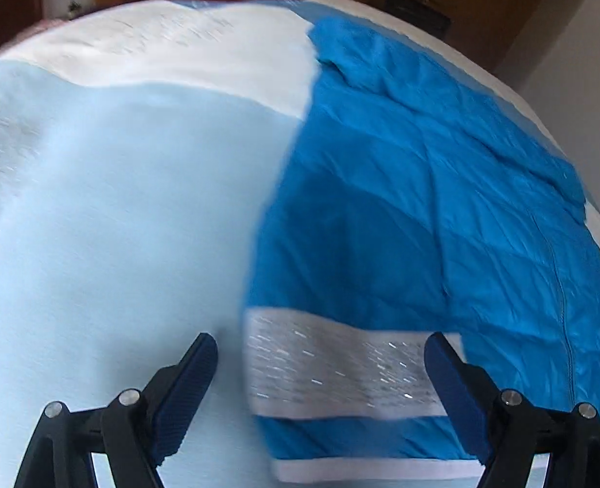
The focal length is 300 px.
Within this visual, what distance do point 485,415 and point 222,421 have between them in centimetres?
10.1

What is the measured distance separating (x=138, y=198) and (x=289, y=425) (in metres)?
0.145

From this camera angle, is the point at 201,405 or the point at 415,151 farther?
the point at 415,151

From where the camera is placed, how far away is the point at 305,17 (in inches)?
17.17

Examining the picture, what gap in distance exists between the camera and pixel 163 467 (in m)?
0.089

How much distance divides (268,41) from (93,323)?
38.9 centimetres

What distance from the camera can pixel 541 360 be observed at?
0.136 meters

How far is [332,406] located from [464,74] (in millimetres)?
857

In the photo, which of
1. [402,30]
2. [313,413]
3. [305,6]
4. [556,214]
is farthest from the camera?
[402,30]

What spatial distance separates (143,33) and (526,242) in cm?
50.4

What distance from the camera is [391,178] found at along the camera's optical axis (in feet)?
0.604

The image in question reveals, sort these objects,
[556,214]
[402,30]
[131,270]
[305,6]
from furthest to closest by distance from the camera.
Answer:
[402,30], [305,6], [556,214], [131,270]

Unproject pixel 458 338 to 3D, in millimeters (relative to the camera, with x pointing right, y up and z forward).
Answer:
(81, -48, 133)

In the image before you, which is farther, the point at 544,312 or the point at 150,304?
the point at 544,312

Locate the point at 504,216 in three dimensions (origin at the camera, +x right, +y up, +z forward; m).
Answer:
(0.166, 0.025, 0.202)

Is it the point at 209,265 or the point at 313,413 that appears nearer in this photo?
the point at 313,413

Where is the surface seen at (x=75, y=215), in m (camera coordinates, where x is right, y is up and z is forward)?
(-0.134, 0.019, 0.141)

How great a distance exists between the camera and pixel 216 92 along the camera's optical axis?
231 mm

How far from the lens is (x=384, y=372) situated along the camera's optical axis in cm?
11.5

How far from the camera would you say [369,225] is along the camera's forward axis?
0.507 ft

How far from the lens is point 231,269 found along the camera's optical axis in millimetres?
150

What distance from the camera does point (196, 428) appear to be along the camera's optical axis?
0.337 feet

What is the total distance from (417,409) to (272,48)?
40.3 centimetres
